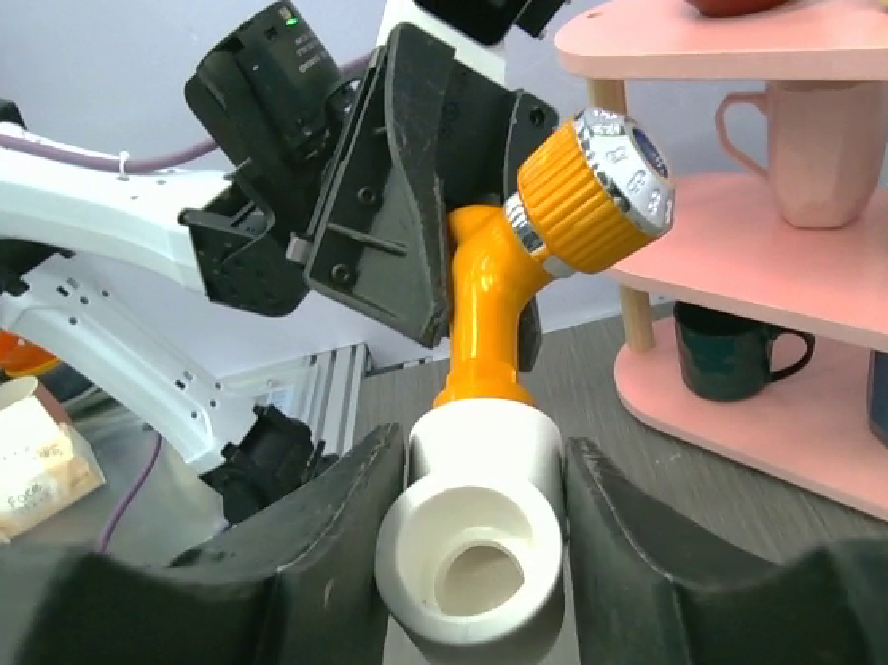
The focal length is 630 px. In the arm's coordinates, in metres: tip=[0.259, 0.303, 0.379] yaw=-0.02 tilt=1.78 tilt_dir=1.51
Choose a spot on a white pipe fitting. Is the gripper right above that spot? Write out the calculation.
White pipe fitting: pixel (468, 549)
Where the gripper would land: (482, 448)
Offset right in the picture ≈ -0.001 m
Offset up in the picture ≈ -0.030 m
Picture right, in the arm's axes = (cos(yaw), sin(yaw)) = (cos(-0.02), sin(-0.02)) = (1.000, -0.020)
Picture up, in the arm's axes = (-sin(yaw), cos(yaw)) = (0.020, 1.000)
Move = offset right × picture right + offset up × picture up = -0.001 × (1.000, -0.020) + (-0.030) × (0.020, 1.000) = (-0.002, -0.030) m
Target = tip + move = (0.259, 0.303) + (-0.002, -0.030) = (0.257, 0.273) m
Length of the move = √((-0.002)² + (-0.030)²) = 0.030 m
Lined up (within 0.02 m)? 0.030 ≥ 0.02, so no
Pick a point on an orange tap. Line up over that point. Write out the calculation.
Orange tap: pixel (592, 199)
Where the gripper would land: (482, 448)
Offset right in the picture ≈ 0.036 m
Offset up in the picture ≈ 0.041 m
Picture right, in the arm's axes = (cos(yaw), sin(yaw)) = (cos(-0.02), sin(-0.02)) = (1.000, -0.020)
Picture up, in the arm's axes = (-sin(yaw), cos(yaw)) = (0.020, 1.000)
Move = offset right × picture right + offset up × picture up = 0.036 × (1.000, -0.020) + 0.041 × (0.020, 1.000) = (0.037, 0.040) m
Target = tip + move = (0.259, 0.303) + (0.037, 0.040) = (0.296, 0.343) m
Length of the move = √(0.037² + 0.040²) = 0.054 m
Lined up to begin with (within 0.02 m)? 0.054 ≥ 0.02, so no
